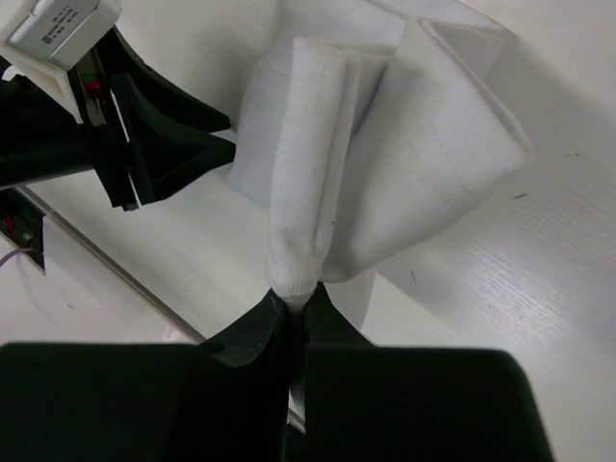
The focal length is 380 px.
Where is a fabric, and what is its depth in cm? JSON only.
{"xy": [388, 139], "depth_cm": 13.5}
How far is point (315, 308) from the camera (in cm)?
10.1
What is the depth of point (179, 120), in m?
0.28
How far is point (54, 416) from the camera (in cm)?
3.0
